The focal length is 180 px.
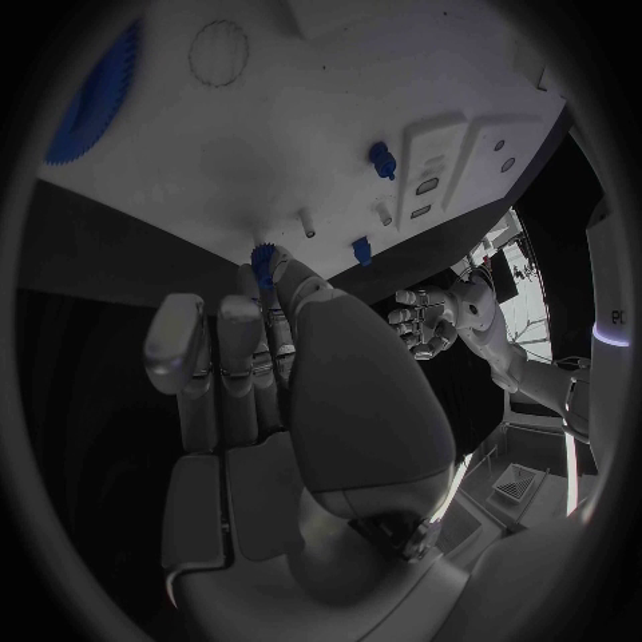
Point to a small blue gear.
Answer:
[262, 256]

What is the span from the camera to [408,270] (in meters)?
0.407

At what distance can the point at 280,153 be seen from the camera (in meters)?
0.083

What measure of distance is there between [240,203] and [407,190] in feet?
0.444

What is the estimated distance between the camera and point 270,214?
12.3 cm

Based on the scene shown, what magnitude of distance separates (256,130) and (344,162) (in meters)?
0.060

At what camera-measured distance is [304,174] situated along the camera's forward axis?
0.334 feet

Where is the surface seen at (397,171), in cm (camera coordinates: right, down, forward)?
(6.5, -9.5, 11.7)

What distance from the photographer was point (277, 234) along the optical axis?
14.6 centimetres

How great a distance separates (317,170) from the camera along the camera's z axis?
102 millimetres

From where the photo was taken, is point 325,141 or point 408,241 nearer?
point 325,141

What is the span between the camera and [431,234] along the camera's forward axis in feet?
0.833

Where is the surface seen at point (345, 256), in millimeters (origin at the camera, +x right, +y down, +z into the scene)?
(39, -68, 229)

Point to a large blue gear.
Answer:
(91, 95)

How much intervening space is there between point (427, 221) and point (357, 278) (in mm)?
155

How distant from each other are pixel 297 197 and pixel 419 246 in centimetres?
26.6

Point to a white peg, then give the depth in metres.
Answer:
(308, 226), 0.129 metres

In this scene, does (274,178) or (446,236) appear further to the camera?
(446,236)

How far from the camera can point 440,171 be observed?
11.2 cm

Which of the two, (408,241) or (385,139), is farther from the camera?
(408,241)
